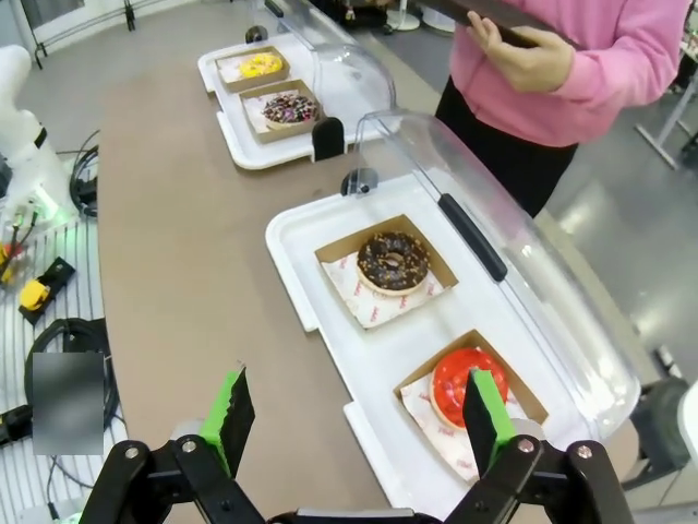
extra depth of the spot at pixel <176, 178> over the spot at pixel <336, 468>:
215 mm.
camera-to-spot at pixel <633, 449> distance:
403 mm.
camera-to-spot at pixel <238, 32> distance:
2508 mm.
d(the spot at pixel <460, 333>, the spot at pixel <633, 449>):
309 mm.
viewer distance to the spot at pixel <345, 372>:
446 mm.
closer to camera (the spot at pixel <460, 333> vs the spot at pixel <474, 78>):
The spot at pixel <460, 333>.
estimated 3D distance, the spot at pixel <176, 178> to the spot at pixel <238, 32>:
2561 mm.
